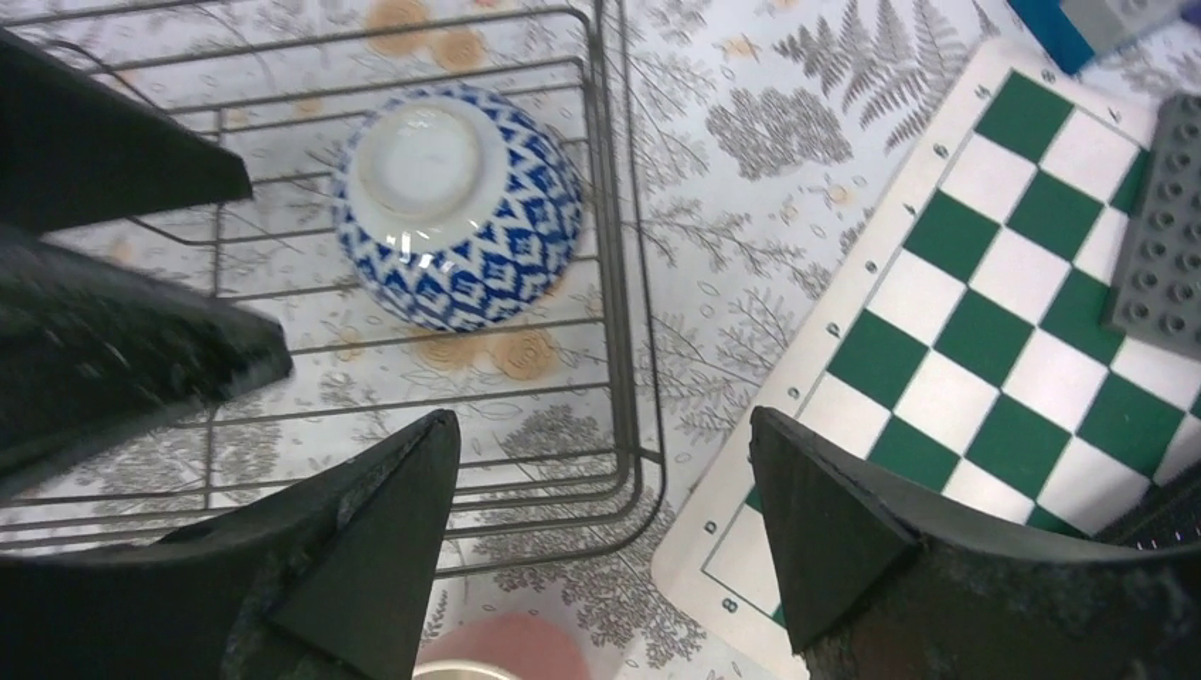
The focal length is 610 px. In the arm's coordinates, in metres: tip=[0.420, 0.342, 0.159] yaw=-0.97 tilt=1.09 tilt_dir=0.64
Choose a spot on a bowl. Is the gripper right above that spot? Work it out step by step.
Bowl: at (456, 191)
Where the gripper would land: (627, 451)
Offset right in the image ≈ -0.064 m
Offset up in the image ≈ 0.097 m
Image right, in the arm's axes = (cos(yaw), sin(yaw)) = (cos(-0.97), sin(-0.97)) = (0.565, -0.825)
Image up, in the arm's axes = (-sin(yaw), cos(yaw)) = (0.825, 0.565)
Move = offset right × image right + offset up × image up = -0.064 × (0.565, -0.825) + 0.097 × (0.825, 0.565) = (0.044, 0.108) m
Goal = tip + move = (0.420, 0.342) + (0.044, 0.108) = (0.464, 0.450) m
Distance to move = √(0.044² + 0.108²) = 0.117 m
Lined up (within 0.02 m)? 0.117 ≥ 0.02, so no
